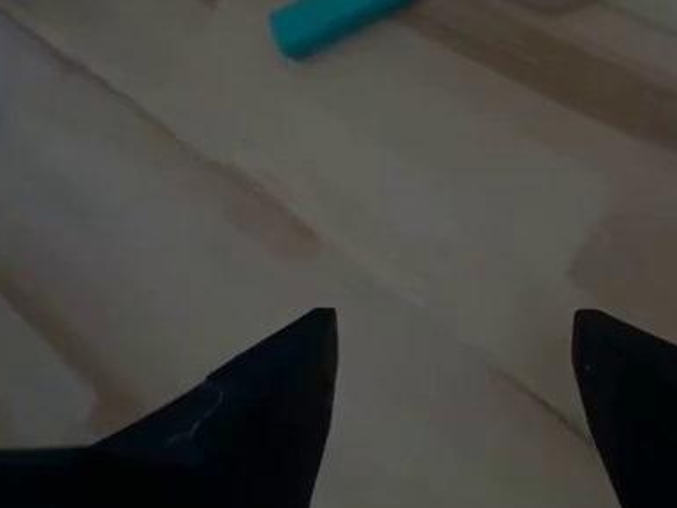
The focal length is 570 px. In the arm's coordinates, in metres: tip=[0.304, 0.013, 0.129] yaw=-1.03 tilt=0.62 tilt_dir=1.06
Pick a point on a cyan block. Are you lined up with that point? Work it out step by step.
Cyan block: at (343, 2)
Going straight down, the gripper lands at: (543, 330)
Offset right in the picture ≈ -0.089 m
Offset up in the picture ≈ 0.159 m
Picture right, in the arm's axes = (cos(yaw), sin(yaw)) = (cos(-1.03), sin(-1.03)) = (0.515, -0.857)
Picture up, in the arm's axes = (-sin(yaw), cos(yaw)) = (0.857, 0.515)
Move = offset right * picture right + offset up * picture up = -0.089 * (0.515, -0.857) + 0.159 * (0.857, 0.515) = (0.090, 0.158) m
New position = tip + move = (0.304, 0.013) + (0.090, 0.158) = (0.394, 0.171) m
Length of the move = sqrt(0.090^2 + 0.158^2) = 0.182 m
Lined up (within 0.02 m)? 0.182 >= 0.02, so no
